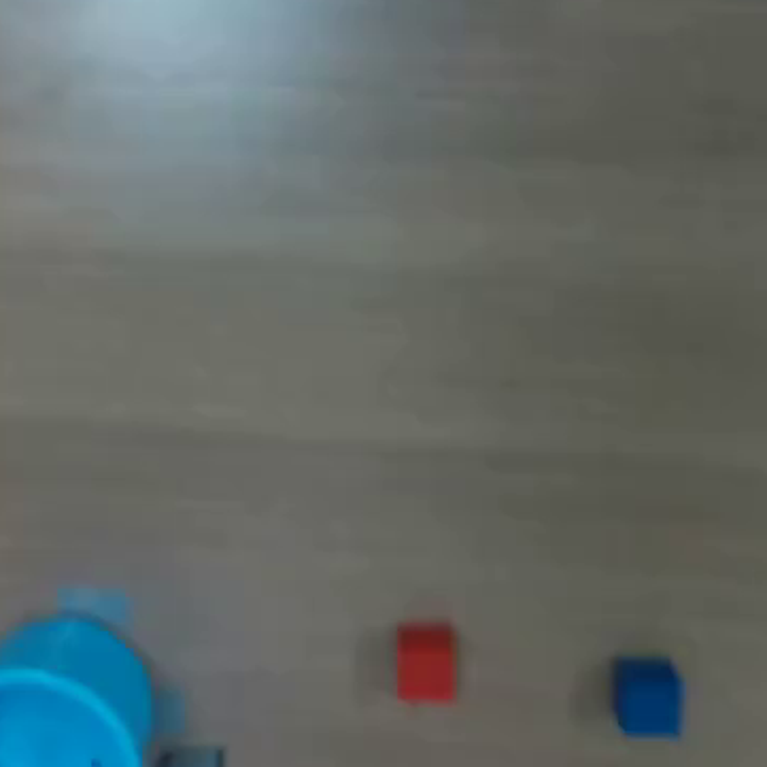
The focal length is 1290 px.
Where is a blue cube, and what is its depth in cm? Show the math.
Position in the image: (649, 687)
Edges: (648, 659), (648, 738)
Size in the image = 738 - 659 = 79 px
Real size ~ 3.3 cm
Distance from the camera = focal length * real size / size in the image = 1290 * 3.3 / 79 = 53.9 cm
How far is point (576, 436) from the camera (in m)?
0.570
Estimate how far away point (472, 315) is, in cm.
56.2
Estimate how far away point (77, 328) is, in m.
0.571
